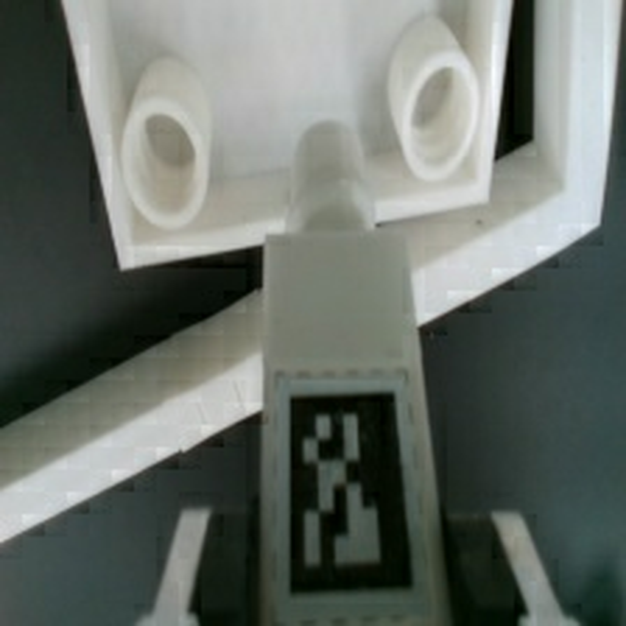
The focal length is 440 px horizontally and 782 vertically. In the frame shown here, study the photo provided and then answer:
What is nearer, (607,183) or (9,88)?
(9,88)

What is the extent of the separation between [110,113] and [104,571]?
0.701 feet

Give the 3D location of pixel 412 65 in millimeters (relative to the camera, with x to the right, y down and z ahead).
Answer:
(40, -57, 186)

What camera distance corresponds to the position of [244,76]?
0.637ft

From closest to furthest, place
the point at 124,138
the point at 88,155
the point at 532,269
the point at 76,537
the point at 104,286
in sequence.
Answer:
the point at 124,138
the point at 88,155
the point at 104,286
the point at 532,269
the point at 76,537

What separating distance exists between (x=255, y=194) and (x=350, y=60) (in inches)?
2.16

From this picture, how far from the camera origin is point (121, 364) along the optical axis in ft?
0.792

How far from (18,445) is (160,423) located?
79mm

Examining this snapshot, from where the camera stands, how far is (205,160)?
17.8 centimetres

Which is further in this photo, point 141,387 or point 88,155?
point 141,387

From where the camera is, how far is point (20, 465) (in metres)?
0.229

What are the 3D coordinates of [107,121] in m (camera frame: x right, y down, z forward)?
(-0.080, -0.040, 0.169)

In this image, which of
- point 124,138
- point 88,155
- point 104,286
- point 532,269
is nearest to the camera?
point 124,138

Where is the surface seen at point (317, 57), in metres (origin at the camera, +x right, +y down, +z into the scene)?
(0.000, -0.062, 0.195)

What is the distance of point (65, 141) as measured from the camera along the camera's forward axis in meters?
0.197

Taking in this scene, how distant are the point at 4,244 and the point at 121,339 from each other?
0.058m

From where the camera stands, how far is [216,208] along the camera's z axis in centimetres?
19.8

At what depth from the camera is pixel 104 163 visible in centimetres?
17.3

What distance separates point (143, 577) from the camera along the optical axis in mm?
320

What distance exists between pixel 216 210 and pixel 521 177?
14.8 centimetres

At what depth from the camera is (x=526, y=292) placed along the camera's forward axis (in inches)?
10.55

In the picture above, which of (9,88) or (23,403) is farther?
(23,403)

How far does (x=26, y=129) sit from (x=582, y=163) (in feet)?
0.815
